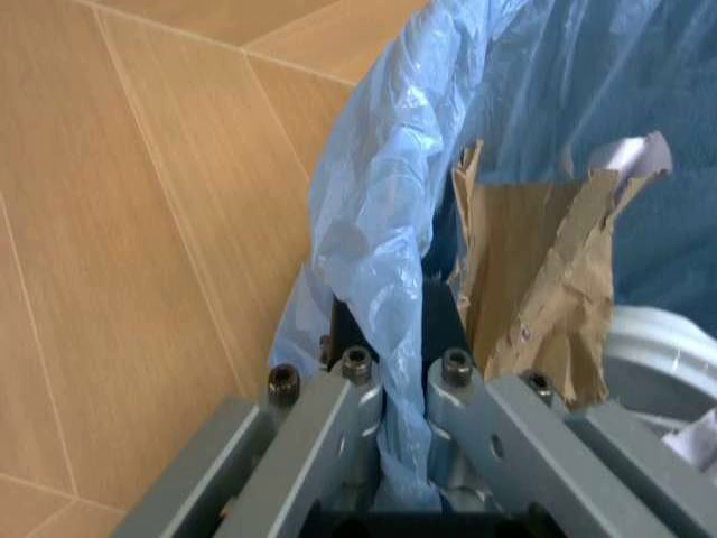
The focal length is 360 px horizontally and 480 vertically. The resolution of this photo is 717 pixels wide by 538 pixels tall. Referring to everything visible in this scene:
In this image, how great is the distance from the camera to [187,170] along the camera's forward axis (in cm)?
42.3

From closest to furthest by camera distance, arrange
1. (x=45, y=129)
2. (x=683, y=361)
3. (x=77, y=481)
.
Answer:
(x=683, y=361), (x=77, y=481), (x=45, y=129)

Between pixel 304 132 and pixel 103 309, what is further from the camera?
pixel 304 132

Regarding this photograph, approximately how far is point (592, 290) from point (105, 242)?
0.439 metres

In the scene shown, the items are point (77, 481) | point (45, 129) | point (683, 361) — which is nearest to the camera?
point (683, 361)

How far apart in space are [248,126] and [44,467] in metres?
0.329

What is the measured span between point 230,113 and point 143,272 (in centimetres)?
17.7

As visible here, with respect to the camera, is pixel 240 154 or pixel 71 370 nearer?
pixel 71 370

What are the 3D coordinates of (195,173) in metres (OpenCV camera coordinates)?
(-0.186, -0.086, 0.423)

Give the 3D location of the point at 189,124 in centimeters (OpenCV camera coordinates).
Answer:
(-20.1, -13.4, 44.2)

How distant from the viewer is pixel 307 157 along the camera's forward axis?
0.442 meters

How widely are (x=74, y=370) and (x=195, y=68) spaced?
0.301 metres

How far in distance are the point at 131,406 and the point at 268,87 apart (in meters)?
0.318

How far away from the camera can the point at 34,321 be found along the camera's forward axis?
35.8cm

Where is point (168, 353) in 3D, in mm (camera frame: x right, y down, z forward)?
(-186, 62, 362)

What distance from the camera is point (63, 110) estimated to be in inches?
17.03

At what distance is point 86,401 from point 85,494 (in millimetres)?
62

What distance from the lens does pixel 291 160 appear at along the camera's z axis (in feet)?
1.440

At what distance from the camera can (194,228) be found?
1.324ft

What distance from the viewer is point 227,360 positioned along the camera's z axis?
0.365 m

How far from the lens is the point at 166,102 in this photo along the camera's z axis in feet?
1.472

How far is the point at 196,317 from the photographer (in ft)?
1.227
